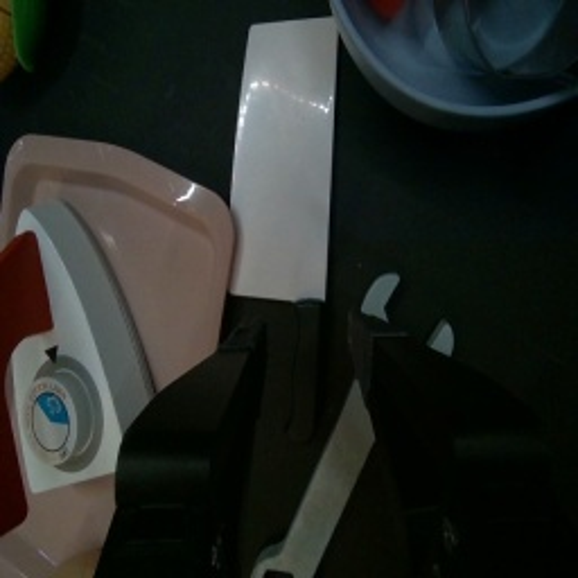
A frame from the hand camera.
Question: Tell me the distance from the camera to the spot at (382, 109).
(A) 66 mm (B) 107 mm (C) 41 mm (D) 171 mm
Answer: D

